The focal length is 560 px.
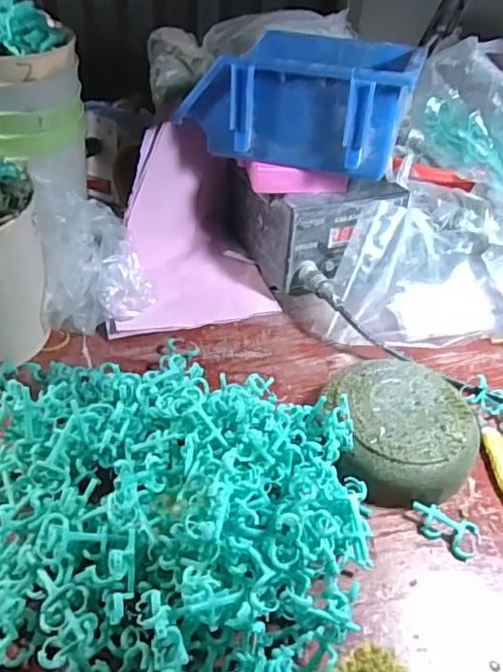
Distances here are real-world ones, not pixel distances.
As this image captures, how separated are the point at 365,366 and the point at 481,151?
286mm

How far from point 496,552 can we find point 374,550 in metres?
0.07

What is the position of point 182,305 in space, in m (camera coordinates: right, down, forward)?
(-0.058, -0.025, 0.470)

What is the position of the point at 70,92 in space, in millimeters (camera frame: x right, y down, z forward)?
(-133, -179, 412)

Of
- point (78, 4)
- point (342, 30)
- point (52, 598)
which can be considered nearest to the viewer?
point (52, 598)

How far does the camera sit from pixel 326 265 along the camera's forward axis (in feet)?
1.58

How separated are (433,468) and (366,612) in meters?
0.09

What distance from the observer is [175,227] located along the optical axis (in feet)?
1.66

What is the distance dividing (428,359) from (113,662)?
1.031 feet

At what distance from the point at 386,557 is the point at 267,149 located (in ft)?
1.00

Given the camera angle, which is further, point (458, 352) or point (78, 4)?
point (78, 4)

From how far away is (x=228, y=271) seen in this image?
514 mm

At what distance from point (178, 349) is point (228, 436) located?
128 millimetres

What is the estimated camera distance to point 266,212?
0.48m

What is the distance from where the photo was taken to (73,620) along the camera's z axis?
0.27 meters

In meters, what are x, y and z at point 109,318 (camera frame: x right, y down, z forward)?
(-0.112, -0.014, 0.438)

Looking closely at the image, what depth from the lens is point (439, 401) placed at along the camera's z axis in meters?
0.37

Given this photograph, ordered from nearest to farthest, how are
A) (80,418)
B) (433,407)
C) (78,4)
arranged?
(80,418)
(433,407)
(78,4)

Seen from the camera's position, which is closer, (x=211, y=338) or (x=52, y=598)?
(x=52, y=598)

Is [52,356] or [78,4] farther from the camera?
[78,4]

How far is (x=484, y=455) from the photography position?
1.253 feet

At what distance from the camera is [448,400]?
1.228ft

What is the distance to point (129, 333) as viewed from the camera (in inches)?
17.43
